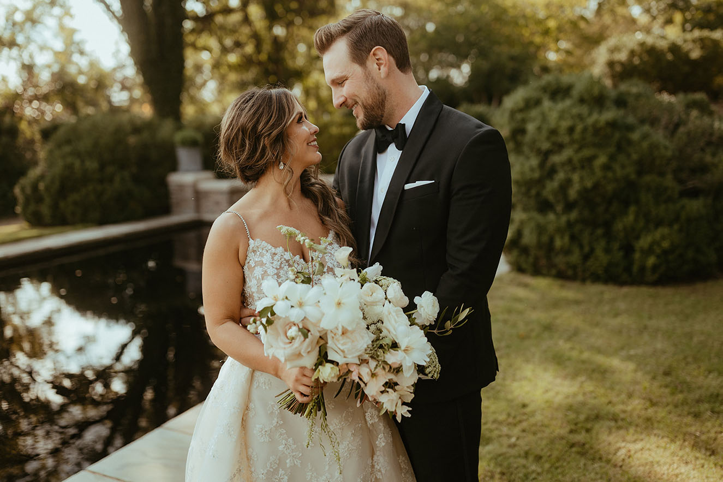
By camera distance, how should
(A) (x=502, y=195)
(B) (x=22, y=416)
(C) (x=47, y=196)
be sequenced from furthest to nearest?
(C) (x=47, y=196) > (B) (x=22, y=416) > (A) (x=502, y=195)

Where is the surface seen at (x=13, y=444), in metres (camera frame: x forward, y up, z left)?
(3.72, -1.37, 2.35)

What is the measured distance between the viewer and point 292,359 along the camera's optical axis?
1.48m

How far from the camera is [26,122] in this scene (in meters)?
20.9

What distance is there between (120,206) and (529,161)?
8838 millimetres

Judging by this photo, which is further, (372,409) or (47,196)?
(47,196)

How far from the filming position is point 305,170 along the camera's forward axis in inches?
92.2

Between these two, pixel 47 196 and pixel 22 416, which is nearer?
pixel 22 416

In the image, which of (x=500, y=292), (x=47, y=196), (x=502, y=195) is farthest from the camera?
(x=47, y=196)

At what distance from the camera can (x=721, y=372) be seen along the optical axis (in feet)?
13.3

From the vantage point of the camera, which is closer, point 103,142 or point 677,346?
point 677,346

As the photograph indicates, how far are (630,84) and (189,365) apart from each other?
21.8 ft

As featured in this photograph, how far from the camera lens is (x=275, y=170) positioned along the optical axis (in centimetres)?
211

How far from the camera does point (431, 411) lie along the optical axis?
1.97m

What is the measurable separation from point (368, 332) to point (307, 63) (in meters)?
21.7

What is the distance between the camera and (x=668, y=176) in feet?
20.7

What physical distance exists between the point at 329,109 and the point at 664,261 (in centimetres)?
2003

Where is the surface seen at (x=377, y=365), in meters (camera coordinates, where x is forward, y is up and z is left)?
(1.50, -0.34, -0.04)

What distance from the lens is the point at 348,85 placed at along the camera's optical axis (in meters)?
2.12

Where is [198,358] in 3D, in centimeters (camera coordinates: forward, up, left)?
(511, -109, 151)

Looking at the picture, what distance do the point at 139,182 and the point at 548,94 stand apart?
938 centimetres

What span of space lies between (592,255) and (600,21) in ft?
80.4

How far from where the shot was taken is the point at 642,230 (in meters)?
6.27
